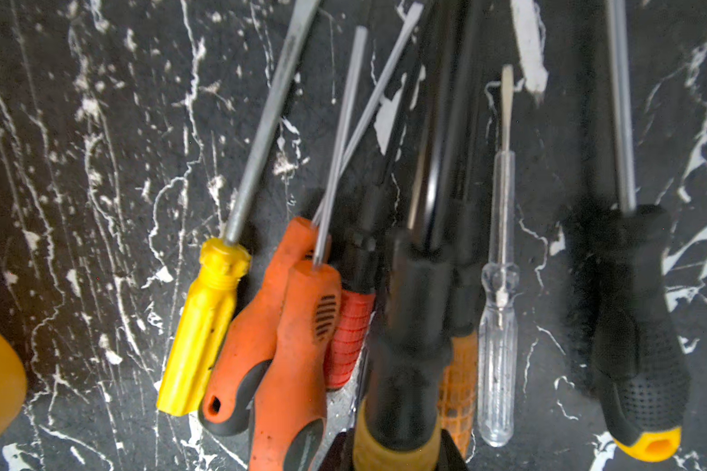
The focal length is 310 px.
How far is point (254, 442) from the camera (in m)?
0.10
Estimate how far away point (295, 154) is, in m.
0.11
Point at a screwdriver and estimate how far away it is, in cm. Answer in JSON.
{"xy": [495, 393], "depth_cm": 11.8}
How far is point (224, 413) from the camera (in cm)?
10.5
